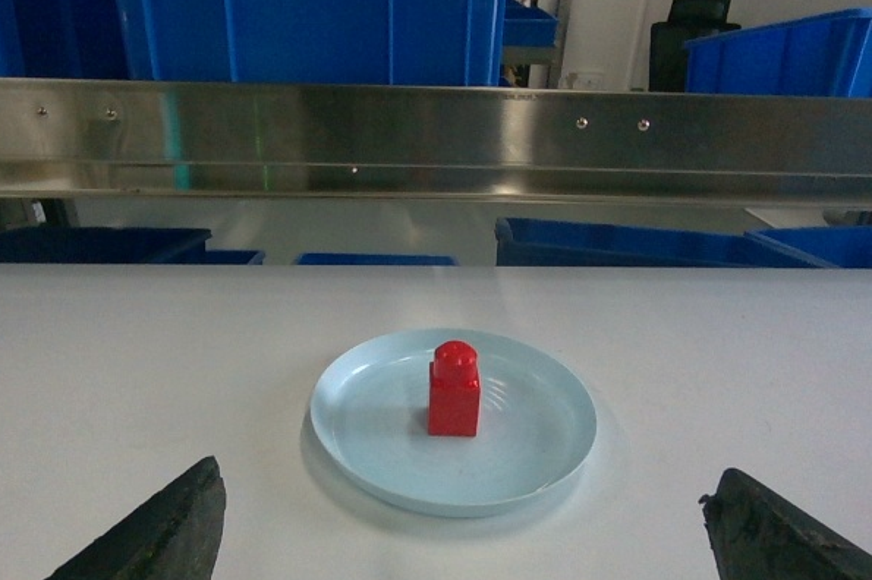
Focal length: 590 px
The light blue plate seen at <375, 440> sits 36.7cm from the camera.
Taken left-right from the claw, the light blue plate seen at <375, 440> is located 3.4cm to the left.
